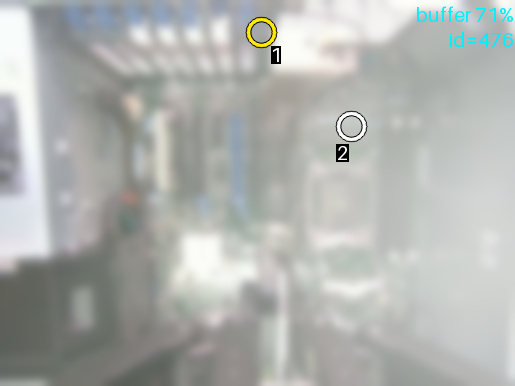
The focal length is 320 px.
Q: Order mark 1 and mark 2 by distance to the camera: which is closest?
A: Mark 1
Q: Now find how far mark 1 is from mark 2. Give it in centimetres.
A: About 16.2 cm
